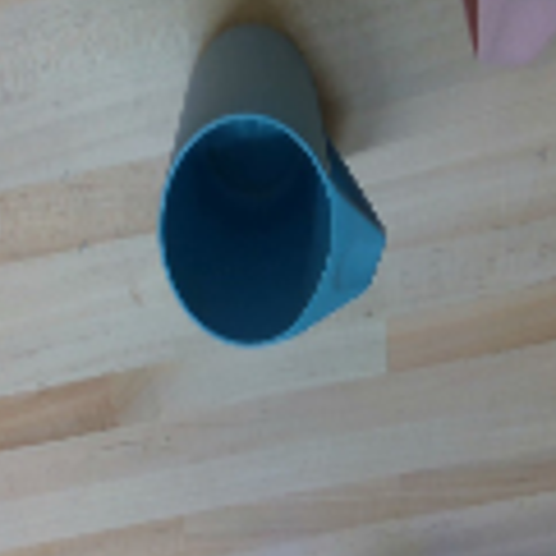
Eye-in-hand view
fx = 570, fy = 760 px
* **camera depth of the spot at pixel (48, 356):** 14.7 inches.
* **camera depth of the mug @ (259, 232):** 12.2 inches.
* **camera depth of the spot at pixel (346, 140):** 12.8 inches.
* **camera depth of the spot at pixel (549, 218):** 13.6 inches.
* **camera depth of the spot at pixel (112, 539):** 17.1 inches.
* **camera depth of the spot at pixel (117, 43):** 11.8 inches.
